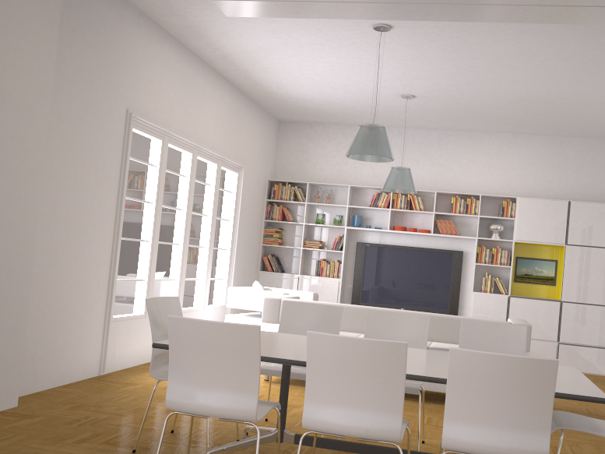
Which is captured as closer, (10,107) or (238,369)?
(238,369)

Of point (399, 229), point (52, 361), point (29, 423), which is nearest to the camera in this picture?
point (29, 423)

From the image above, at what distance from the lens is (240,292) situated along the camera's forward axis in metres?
8.51

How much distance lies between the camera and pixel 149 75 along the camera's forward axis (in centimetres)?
703

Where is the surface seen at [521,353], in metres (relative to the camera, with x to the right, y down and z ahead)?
(1.56, 0.91, 4.85)

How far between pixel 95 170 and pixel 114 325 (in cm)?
153

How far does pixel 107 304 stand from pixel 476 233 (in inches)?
236

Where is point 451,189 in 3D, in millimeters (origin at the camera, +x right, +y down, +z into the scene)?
(2342, -585, 10708)

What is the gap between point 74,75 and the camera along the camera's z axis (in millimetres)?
5807

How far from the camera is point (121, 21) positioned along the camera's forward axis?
6.45 metres

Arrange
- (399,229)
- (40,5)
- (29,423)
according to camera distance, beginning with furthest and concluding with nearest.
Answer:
(399,229) → (40,5) → (29,423)

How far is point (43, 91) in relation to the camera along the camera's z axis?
514cm

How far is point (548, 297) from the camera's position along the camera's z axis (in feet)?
33.3

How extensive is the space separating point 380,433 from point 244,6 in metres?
3.97

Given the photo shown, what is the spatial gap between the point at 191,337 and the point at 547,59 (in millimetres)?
5148

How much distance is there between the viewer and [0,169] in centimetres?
476

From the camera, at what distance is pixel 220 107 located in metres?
8.93

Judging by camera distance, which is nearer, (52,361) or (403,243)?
(52,361)

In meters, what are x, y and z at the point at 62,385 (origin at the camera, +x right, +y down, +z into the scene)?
(-2.04, 1.35, 5.98)

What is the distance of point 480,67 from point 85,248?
445 cm

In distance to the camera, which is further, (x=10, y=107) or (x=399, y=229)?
(x=399, y=229)

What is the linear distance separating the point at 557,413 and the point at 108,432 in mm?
2870

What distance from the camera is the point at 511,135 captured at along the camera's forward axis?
10541mm
